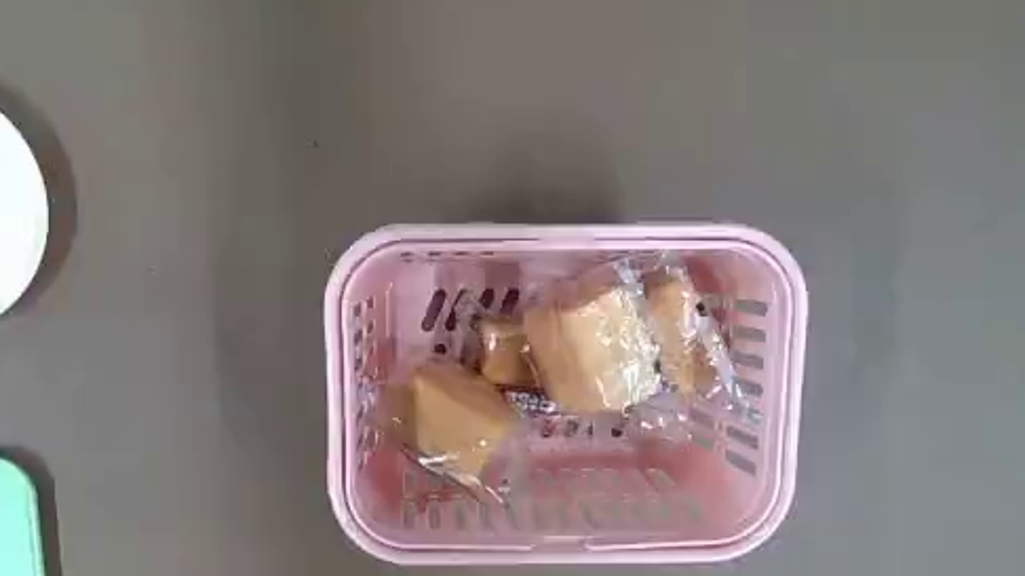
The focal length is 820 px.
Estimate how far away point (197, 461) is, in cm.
63.9
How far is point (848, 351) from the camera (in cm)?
61.7
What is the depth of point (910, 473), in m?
0.631
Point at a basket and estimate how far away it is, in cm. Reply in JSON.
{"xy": [557, 509], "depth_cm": 55.1}
